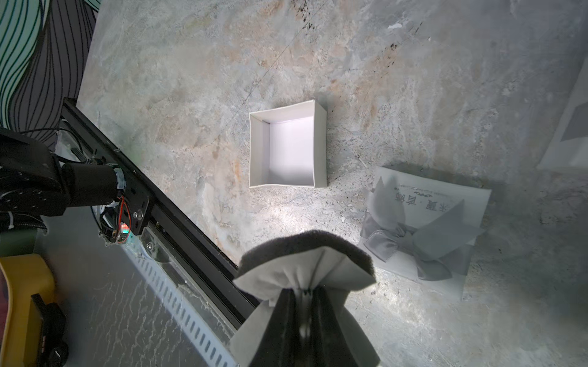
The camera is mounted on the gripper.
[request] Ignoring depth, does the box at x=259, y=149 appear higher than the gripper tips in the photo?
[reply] Yes.
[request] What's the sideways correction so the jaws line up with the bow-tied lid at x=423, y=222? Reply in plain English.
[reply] The left-right offset of the bow-tied lid at x=423, y=222 with respect to the end effector is 8.8 centimeters to the right.
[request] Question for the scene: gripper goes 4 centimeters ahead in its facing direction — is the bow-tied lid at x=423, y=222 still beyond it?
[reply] Yes
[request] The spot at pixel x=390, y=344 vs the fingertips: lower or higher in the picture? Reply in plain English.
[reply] In the picture, the spot at pixel x=390, y=344 appears lower than the fingertips.
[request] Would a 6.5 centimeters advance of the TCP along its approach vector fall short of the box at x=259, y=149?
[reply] Yes
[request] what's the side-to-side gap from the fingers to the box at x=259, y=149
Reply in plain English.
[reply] Measured left/right from the fingertips, the box at x=259, y=149 sits 4.6 centimeters to the left.
